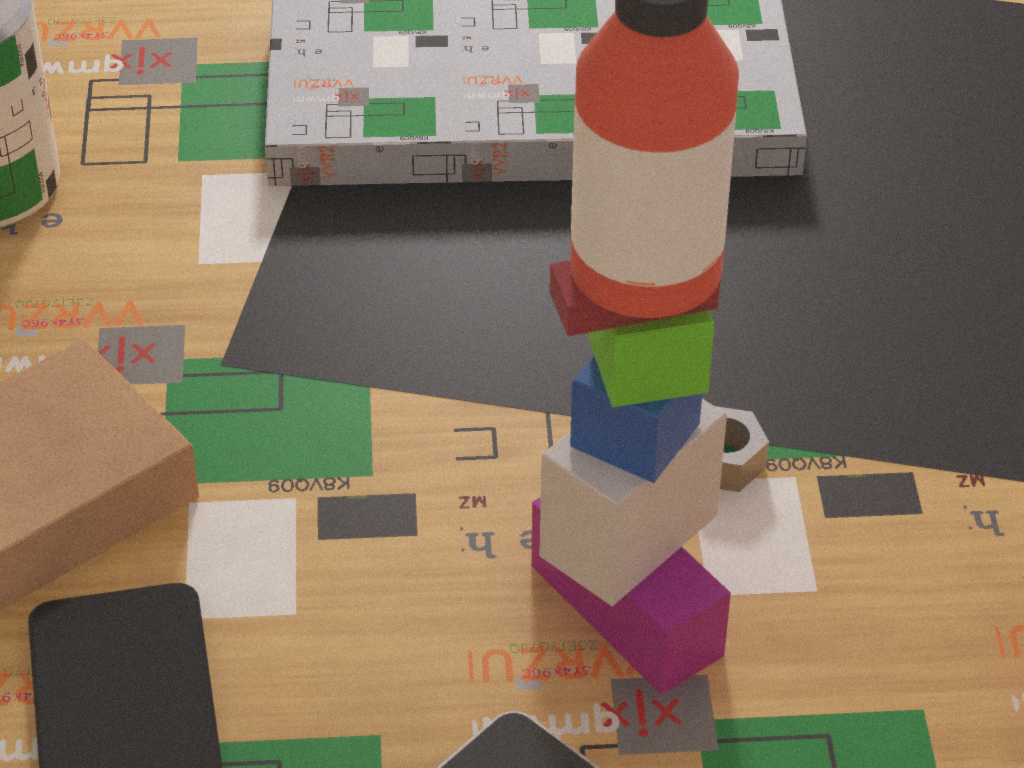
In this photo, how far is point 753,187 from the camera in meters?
1.203

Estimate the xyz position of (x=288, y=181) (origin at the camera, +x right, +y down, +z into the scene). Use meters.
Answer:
(-0.107, -0.097, 1.200)

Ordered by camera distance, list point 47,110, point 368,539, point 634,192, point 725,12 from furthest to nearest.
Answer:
point 725,12 > point 47,110 > point 368,539 > point 634,192

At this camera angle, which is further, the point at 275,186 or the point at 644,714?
the point at 275,186

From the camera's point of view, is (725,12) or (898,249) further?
(725,12)

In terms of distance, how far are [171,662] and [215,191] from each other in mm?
293

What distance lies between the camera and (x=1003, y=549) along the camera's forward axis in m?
1.042

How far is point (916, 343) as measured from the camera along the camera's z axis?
1128 mm

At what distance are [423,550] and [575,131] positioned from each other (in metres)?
0.259

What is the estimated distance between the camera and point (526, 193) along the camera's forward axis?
1.200 metres

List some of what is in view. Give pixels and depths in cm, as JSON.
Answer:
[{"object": "box", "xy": [482, 89], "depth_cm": 121.4}]

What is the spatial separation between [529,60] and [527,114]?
4.2 cm

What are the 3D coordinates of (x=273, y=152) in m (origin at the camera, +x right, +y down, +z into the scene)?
(-0.113, -0.110, 1.186)

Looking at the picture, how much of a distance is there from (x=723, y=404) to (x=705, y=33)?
1.042ft

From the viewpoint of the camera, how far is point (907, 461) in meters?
1.077

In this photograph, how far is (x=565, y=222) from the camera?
3.887ft

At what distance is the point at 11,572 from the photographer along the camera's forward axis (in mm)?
1006

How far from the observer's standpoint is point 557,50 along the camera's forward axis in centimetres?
123.6
